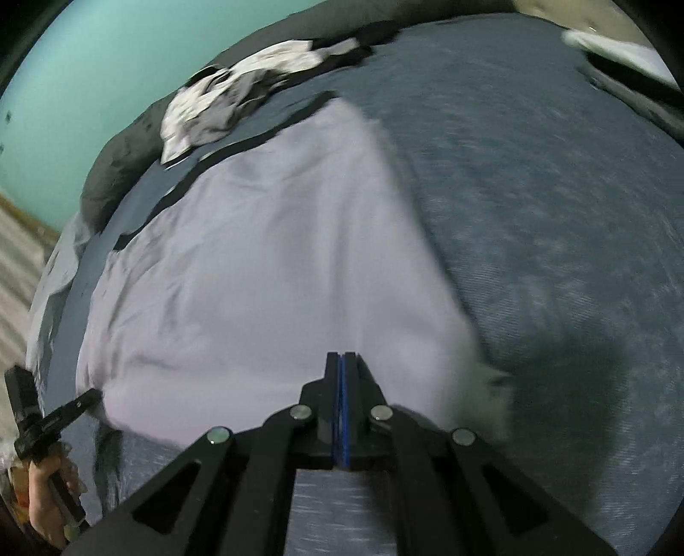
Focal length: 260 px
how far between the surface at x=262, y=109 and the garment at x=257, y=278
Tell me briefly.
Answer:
About 479 mm, straight-line.
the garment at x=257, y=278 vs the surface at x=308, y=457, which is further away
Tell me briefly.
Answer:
Looks like the garment at x=257, y=278.
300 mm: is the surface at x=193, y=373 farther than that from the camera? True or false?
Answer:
False.
